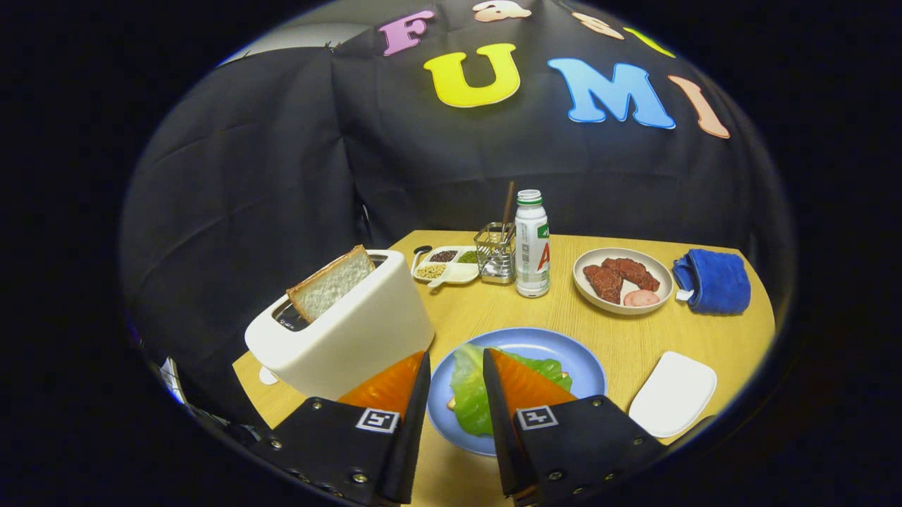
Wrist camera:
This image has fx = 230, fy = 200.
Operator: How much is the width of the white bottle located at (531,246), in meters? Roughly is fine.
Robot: 0.06 meters
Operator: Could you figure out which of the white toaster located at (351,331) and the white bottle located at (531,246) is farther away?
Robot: The white bottle
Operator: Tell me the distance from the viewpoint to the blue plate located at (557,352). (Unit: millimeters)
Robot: 251 millimeters
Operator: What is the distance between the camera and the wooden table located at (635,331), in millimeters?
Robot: 249 millimeters
